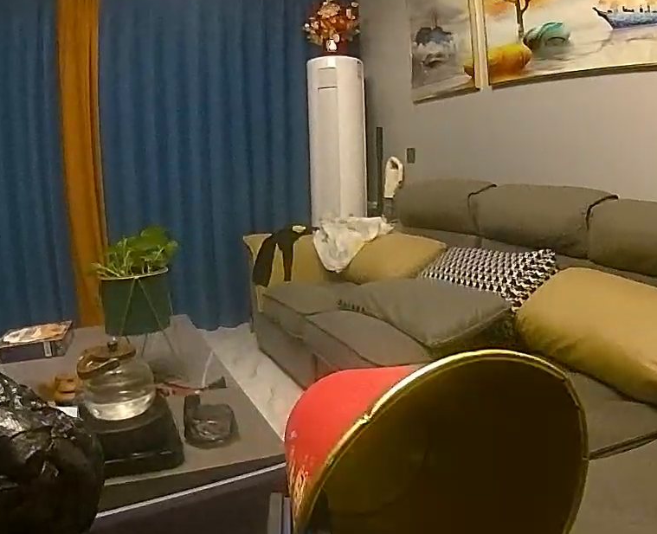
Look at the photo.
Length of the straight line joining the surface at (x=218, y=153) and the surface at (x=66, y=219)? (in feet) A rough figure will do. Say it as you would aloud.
Three feet.
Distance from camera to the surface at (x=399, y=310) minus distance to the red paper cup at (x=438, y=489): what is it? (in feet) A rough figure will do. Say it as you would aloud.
Five feet.
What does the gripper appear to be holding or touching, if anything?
Apparently a red, gold-lined container
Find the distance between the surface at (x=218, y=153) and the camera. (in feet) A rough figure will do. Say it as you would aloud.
Eleven feet.
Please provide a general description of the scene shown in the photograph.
The photograph shows a living room with a grey sofa bearing several cushions, and a low table holding a potted plant and a glass kettle. Blue curtains with an orange panel hang in the background, and colourful pictures decorate the wall.
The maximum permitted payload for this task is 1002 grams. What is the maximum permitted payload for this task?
1002 grams
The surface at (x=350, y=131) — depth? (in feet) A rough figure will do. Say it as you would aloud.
Eleven feet.
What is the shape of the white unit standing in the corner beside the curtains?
It is a tall, upright column with rounded sides.
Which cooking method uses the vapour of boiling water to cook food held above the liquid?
Steaming
